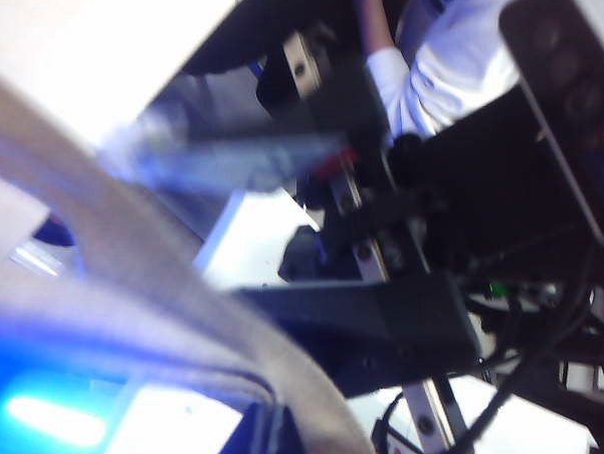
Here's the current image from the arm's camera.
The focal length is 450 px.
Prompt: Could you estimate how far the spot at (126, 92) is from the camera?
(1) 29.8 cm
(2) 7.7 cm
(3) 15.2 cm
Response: (1)

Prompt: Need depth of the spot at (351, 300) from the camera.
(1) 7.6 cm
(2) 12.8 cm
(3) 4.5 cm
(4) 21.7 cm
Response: (2)

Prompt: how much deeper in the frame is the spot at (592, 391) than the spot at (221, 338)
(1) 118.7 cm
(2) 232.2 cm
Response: (2)

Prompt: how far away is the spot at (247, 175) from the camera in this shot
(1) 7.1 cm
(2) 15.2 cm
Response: (2)

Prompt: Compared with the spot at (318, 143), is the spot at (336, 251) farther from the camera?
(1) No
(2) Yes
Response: (2)

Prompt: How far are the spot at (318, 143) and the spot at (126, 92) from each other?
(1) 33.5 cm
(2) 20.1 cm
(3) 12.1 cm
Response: (2)

